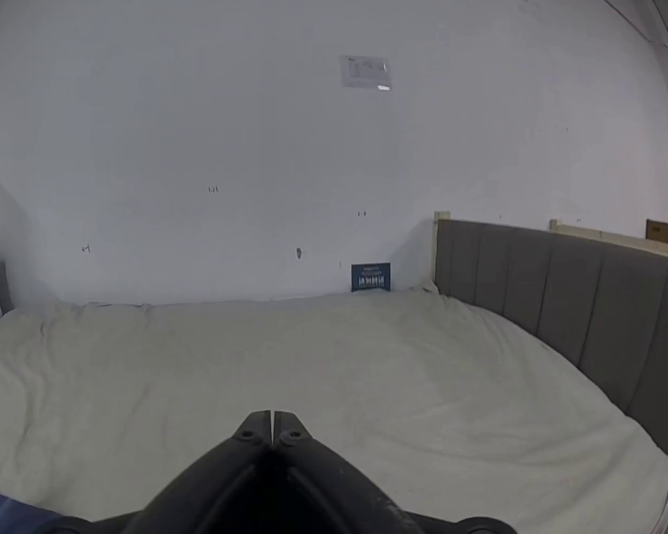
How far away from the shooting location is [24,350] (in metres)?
0.543

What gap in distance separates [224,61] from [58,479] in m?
1.447

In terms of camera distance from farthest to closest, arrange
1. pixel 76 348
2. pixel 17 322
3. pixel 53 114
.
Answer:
pixel 53 114 → pixel 17 322 → pixel 76 348

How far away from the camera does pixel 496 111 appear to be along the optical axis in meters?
1.312

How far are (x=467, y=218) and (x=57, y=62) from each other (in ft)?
7.156

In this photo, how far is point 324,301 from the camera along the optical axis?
1138 mm

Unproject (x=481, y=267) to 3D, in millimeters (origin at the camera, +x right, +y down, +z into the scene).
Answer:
(483, -3, 929)

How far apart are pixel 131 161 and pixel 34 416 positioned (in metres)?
1.076

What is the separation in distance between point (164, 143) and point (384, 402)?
1.225 m

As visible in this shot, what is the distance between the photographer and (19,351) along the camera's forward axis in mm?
535

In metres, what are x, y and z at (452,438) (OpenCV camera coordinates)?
(0.201, 0.266, 0.417)

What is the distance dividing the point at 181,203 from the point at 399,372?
1037mm

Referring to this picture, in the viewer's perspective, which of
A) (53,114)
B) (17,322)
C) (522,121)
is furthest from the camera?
(522,121)

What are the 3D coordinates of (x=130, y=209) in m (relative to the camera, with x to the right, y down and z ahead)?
(-0.850, -0.259, 1.077)

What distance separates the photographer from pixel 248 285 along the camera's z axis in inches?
48.39

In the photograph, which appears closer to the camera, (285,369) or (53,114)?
(285,369)

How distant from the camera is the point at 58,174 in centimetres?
96.3

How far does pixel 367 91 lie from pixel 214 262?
3.252 feet

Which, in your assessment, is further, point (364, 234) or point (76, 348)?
point (364, 234)

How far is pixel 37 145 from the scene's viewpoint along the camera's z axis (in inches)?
35.49

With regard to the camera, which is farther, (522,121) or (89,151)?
(522,121)

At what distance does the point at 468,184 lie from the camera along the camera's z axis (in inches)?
52.95

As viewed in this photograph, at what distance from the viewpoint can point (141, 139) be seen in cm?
103.5
